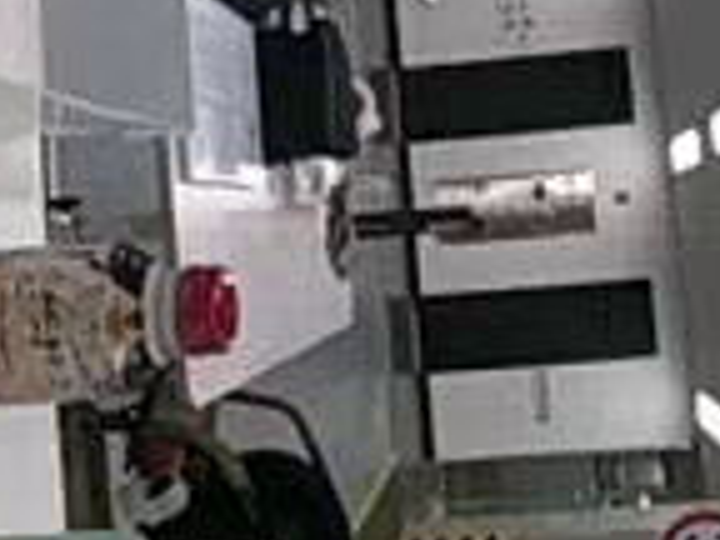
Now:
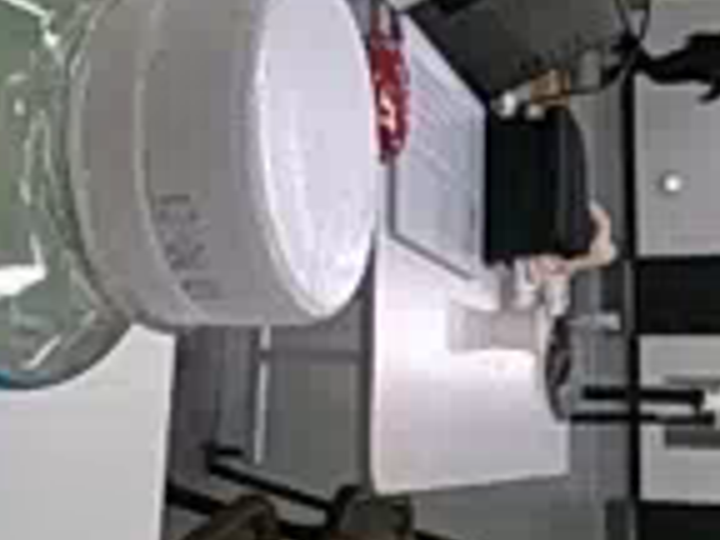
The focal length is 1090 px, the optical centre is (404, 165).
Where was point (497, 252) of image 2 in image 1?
[275, 153]
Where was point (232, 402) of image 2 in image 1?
hidden
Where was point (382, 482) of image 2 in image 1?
[198, 395]
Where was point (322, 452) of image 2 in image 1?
hidden
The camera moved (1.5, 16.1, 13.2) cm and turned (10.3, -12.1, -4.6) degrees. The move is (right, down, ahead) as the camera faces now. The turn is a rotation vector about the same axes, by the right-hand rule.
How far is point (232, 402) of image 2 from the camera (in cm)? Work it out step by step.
Same point in image 1: hidden, so can't triangulate
Depth: about 222.3 cm
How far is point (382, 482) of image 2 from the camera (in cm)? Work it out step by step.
Same point in image 1: (198, 395)
Lens distortion: small
With the camera's turn undone = (198, 395) rotated by (-10.3, 12.1, 4.6) degrees = (400, 595)
Disparity in y = 595 - 482 = 113 px
Pixels from centre = 595 - 165 = 430 px
Depth = (focal length * move down - pixels from centre * move ahead) / disparity = (1090 * 16.1 - 430 * 13.2) / 113 = (17549 - 5676) / 113 = 11873 / 113 = 105.1 cm
